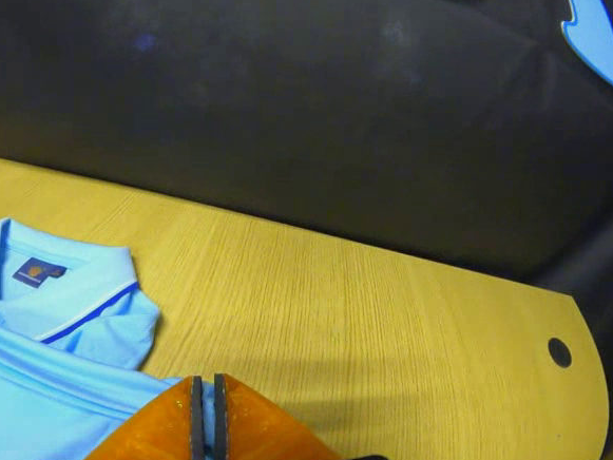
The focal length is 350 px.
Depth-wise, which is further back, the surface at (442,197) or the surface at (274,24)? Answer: the surface at (442,197)
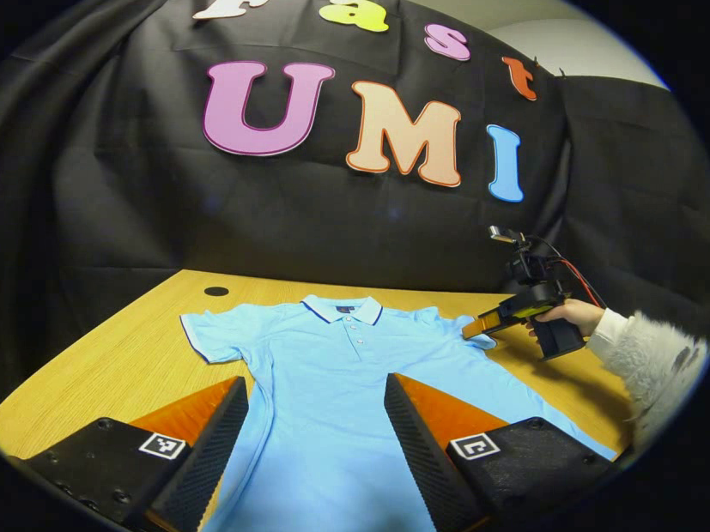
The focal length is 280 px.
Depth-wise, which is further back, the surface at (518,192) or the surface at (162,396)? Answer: the surface at (518,192)
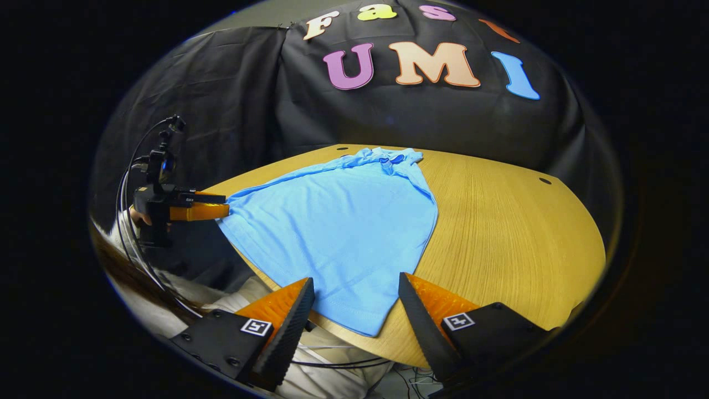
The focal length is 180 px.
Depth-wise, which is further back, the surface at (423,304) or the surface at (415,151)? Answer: the surface at (415,151)
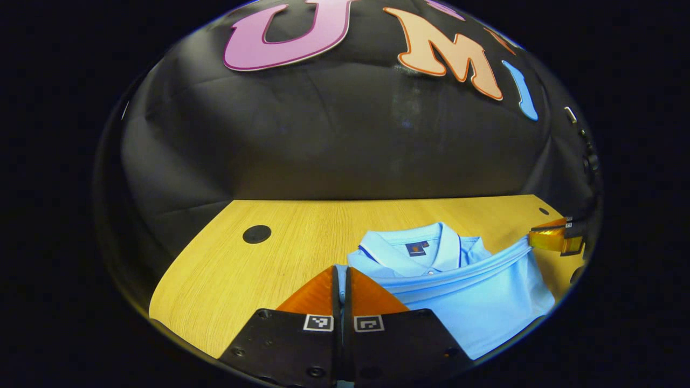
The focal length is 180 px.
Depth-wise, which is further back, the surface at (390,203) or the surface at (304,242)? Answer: the surface at (390,203)
